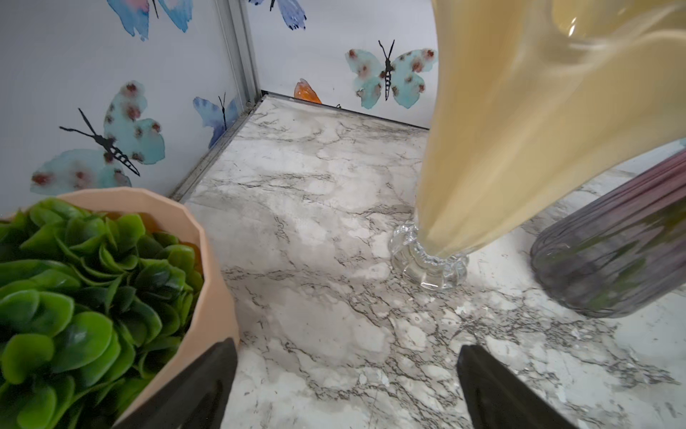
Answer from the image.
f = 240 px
Q: How far are the pincers' tips from the glossy cream vase at pixel 519,129? Tell me briefly.
A: The separation between the fingertips and the glossy cream vase at pixel 519,129 measures 11.6 centimeters.
